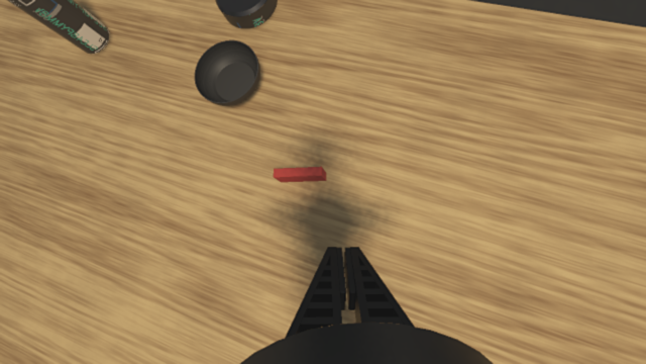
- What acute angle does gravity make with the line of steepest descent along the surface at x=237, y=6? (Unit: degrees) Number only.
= 89
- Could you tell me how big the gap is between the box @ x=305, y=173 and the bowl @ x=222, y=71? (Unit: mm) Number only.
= 107
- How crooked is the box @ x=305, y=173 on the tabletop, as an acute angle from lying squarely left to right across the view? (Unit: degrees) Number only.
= 0
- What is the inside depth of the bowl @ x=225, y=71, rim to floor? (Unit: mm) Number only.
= 29
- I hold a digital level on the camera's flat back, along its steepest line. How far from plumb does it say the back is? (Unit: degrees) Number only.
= 75
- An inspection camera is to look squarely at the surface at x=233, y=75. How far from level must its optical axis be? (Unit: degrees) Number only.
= 90
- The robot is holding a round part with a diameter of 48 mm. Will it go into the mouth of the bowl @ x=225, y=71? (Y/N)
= Y.
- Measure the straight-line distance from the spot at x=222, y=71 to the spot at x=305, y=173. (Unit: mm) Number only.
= 210
